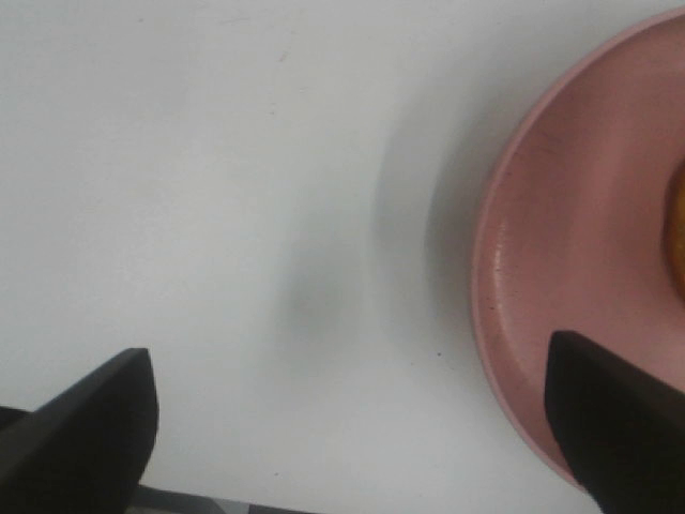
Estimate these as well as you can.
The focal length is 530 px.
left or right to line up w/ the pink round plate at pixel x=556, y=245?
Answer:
Right
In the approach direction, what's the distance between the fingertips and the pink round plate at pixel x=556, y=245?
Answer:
4.4 inches
